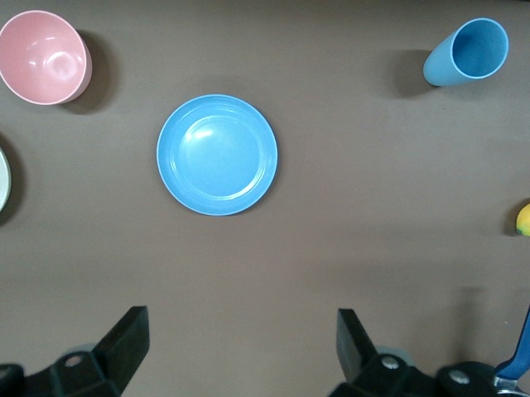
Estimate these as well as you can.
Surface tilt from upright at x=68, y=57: 78 degrees
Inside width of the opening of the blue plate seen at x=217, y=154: 0.185 m
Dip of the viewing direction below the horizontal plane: 83 degrees
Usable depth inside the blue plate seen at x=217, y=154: 0.014 m
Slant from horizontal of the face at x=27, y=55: 41 degrees
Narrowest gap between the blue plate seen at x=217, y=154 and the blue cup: 0.263 m
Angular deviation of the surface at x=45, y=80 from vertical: 70 degrees
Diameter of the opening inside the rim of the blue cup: 0.073 m
